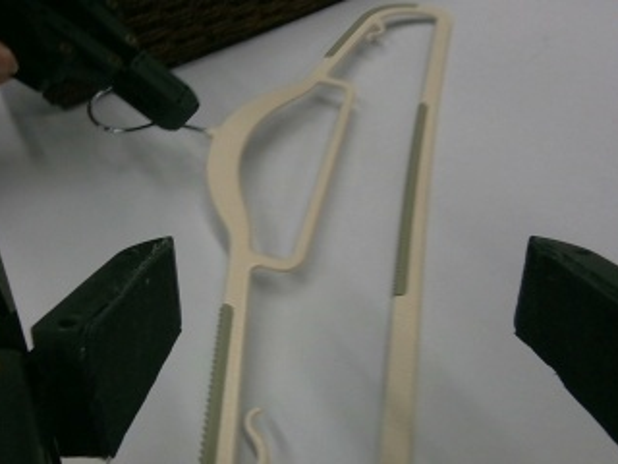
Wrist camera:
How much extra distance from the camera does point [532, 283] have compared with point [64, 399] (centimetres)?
2.9 cm
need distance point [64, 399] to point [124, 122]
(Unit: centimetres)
27.7 cm
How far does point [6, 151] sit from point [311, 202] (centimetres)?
22.3 cm
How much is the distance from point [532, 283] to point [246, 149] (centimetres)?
20.9 cm
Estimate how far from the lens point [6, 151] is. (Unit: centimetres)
29.0 cm
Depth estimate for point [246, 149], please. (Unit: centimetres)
27.0 cm
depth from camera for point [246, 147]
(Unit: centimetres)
27.0 cm
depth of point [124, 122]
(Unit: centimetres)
30.1 cm
